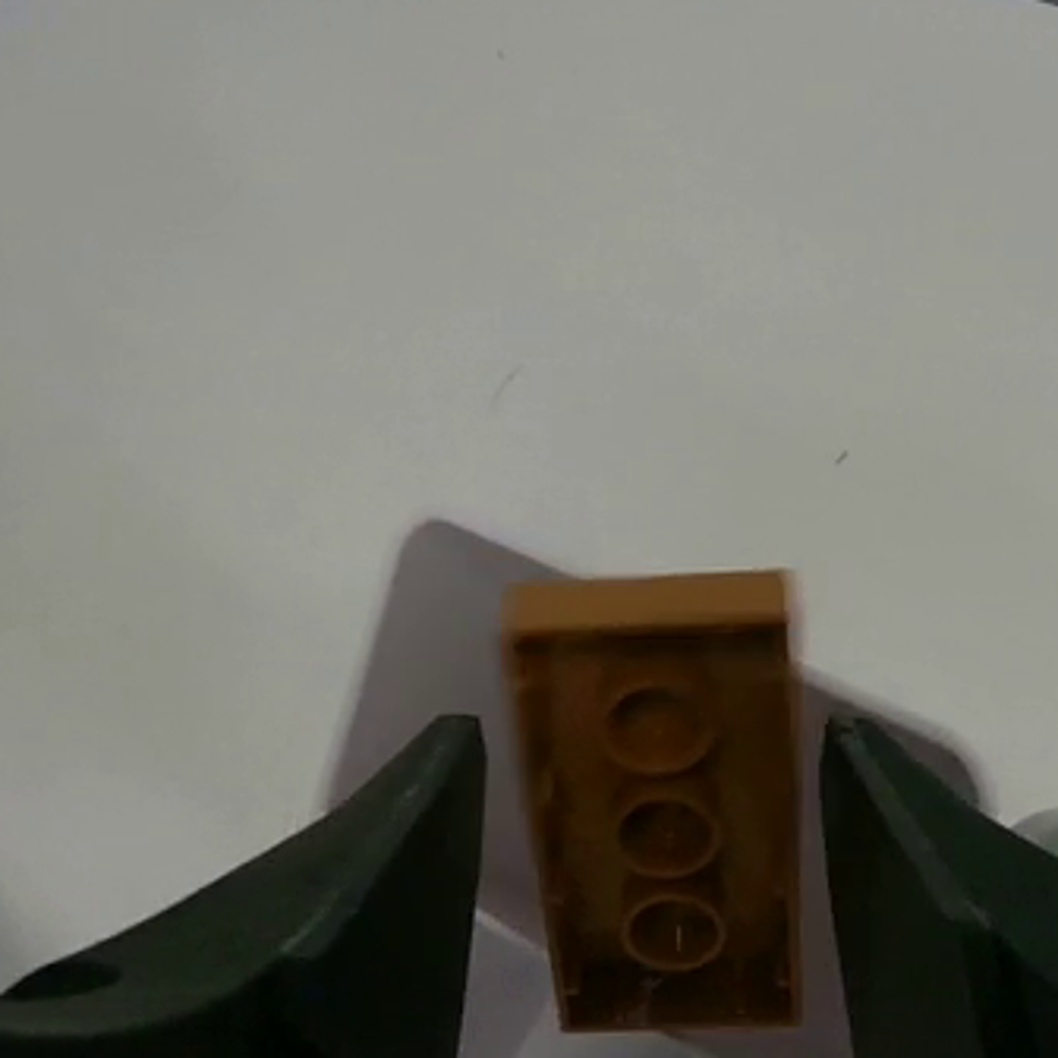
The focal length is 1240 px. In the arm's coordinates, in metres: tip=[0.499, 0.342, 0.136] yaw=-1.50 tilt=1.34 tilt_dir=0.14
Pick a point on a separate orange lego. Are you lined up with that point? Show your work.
Separate orange lego: pixel (656, 688)
Where the gripper would land if lowered vertically: (651, 755)
Offset right in the image ~ 0.007 m
Offset up in the image ~ 0.001 m
Image right, in the arm's axes = (cos(yaw), sin(yaw)) = (cos(-1.50), sin(-1.50)) = (0.071, -0.997)
Image up, in the arm's axes = (-sin(yaw), cos(yaw)) = (0.997, 0.071)
Move = offset right * image right + offset up * image up = 0.007 * (0.071, -0.997) + 0.001 * (0.997, 0.071) = (0.001, -0.007) m
Goal = tip + move = (0.499, 0.342) + (0.001, -0.007) = (0.500, 0.335) m
Distance to move = sqrt(0.001**2 + (-0.007)**2) = 0.007 m
Lined up (within 0.02 m)? 0.007 < 0.02, so yes
